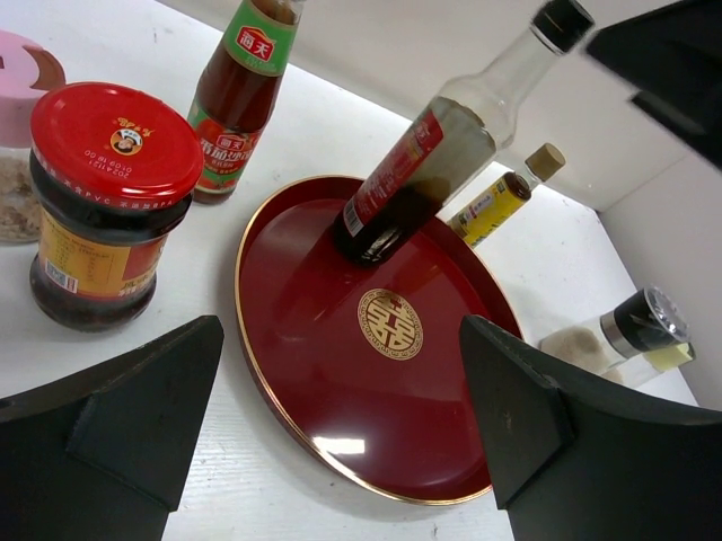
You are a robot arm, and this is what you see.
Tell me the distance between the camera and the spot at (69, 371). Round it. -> Approx. 25 centimeters
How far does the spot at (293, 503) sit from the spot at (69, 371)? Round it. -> Approx. 15 centimeters
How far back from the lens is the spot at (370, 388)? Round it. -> Approx. 35 centimeters
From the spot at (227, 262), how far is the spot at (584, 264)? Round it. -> Approx. 59 centimeters
